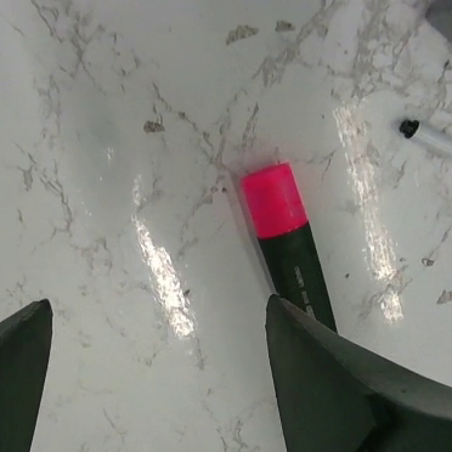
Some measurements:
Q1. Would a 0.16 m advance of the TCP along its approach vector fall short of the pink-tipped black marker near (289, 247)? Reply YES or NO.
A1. NO.

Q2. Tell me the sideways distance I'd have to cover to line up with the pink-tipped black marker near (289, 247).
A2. Right: 0.067 m.

